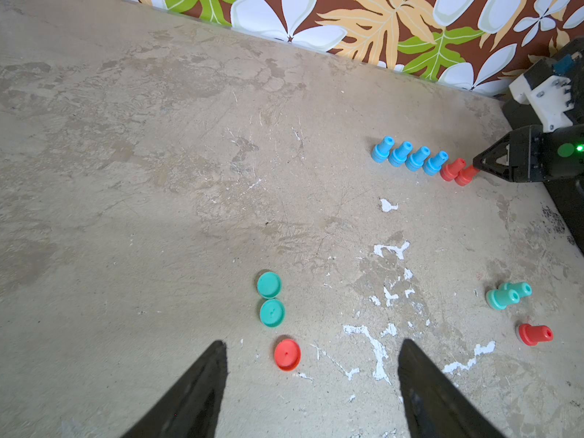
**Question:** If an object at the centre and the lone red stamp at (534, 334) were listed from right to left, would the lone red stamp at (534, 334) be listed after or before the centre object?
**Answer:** before

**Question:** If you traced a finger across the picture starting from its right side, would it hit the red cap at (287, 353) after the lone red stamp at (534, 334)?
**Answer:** yes

